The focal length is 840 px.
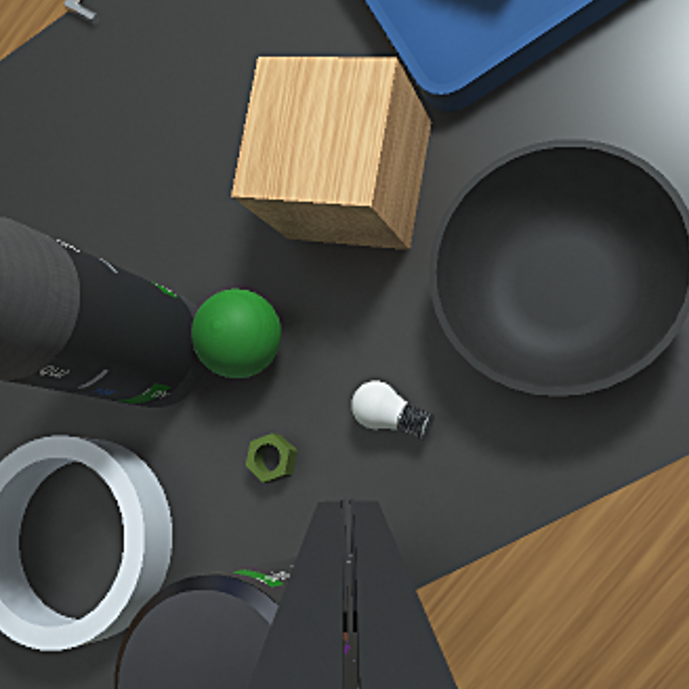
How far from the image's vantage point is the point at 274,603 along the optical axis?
0.247 meters

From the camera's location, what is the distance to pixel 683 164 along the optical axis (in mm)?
346

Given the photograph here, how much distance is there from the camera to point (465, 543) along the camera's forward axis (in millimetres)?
349

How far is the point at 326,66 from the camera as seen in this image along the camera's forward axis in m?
0.339

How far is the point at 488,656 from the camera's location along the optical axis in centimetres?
33.8

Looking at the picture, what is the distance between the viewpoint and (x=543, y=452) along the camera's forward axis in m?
0.345

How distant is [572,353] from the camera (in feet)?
1.121
